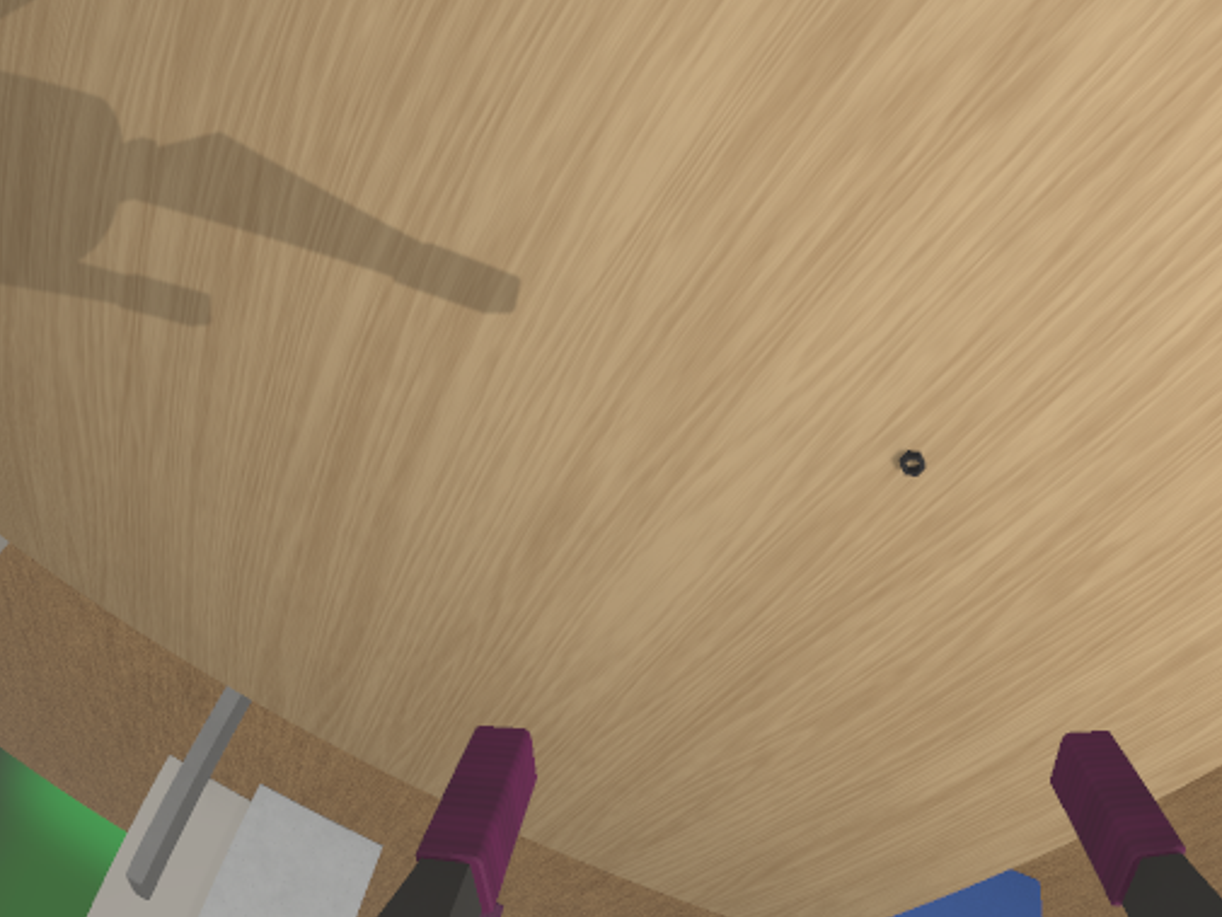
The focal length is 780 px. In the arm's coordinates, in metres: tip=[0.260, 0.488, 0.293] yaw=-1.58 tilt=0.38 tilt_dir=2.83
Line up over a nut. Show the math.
Nut: pixel (913, 470)
Going straight down, the gripper lands at: (832, 290)
Error right in the image ≈ 0.041 m
Error up in the image ≈ -0.076 m
Image right, in the arm's axes = (cos(yaw), sin(yaw)) = (cos(-1.58), sin(-1.58)) = (-0.009, -1.000)
Image up, in the arm's axes = (-sin(yaw), cos(yaw)) = (1.000, -0.009)
Move = error right * image right + error up * image up = 0.041 * (-0.009, -1.000) + (-0.076) * (1.000, -0.009) = (-0.076, -0.040) m
New position = tip + move = (0.260, 0.488) + (-0.076, -0.040) = (0.184, 0.448) m
Distance to move = sqrt((-0.076)^2 + (-0.040)^2) = 0.086 m
Already lined up (within 0.02 m)? 0.086 >= 0.02, so no
